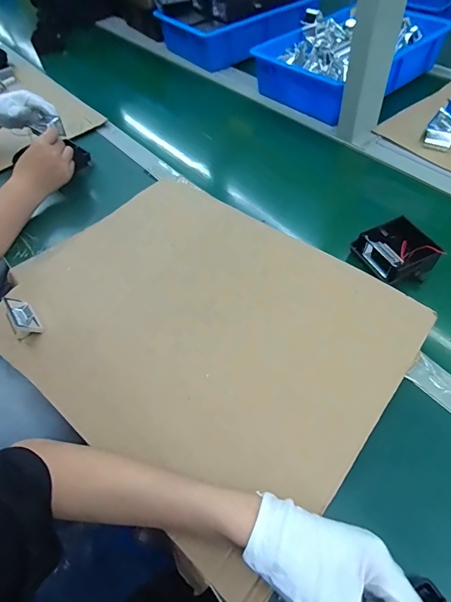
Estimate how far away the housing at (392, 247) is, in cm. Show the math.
Edges: (362, 232), (421, 282)
Physical span: about 11.6 cm
Span in pixels = sqrt((421 - 362)^2 + (282 - 232)^2) = 77 px
Focal length: about 350 px
Depth = focal length * physical span / span in pixels = 350 * 11.6 / 77 = 52.7 cm
